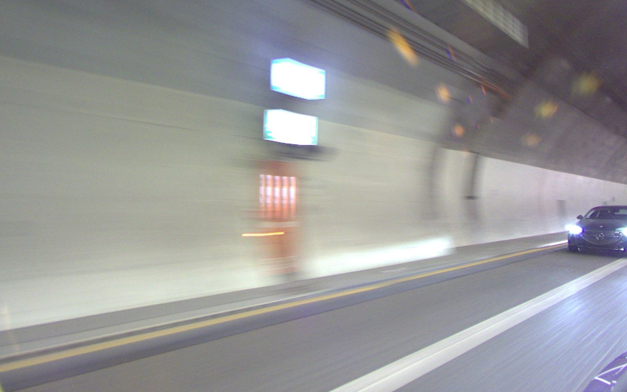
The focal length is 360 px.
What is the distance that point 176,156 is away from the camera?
5.46 m

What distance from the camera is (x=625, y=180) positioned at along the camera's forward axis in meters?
27.6

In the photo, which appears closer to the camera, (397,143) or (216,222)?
(216,222)

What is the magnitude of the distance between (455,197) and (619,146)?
17.5 meters

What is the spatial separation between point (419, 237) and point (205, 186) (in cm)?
571

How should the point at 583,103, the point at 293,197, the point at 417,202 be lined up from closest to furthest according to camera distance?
the point at 293,197
the point at 417,202
the point at 583,103

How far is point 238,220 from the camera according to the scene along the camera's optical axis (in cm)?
602

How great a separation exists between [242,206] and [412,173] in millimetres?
4887

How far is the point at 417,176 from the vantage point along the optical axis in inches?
370

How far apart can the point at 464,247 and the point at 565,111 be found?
8.27 metres

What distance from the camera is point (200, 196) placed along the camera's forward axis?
568 centimetres

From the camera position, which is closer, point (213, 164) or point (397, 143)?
point (213, 164)

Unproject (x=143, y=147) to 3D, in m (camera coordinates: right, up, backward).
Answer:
(-2.42, 0.67, -5.16)

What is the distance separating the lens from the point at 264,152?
253 inches

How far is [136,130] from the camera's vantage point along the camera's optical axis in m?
5.07

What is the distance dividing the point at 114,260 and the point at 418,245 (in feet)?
22.2

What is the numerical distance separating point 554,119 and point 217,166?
14398 mm

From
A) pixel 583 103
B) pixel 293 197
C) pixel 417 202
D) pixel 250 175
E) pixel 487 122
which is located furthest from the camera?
pixel 583 103

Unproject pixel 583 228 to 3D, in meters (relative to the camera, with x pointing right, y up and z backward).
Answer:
(8.43, -0.98, -11.15)

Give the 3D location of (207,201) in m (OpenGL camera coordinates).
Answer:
(-1.68, -0.09, -5.73)

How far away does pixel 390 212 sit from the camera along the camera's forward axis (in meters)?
8.64

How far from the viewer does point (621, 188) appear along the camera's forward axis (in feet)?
90.1

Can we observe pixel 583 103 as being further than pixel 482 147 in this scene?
Yes
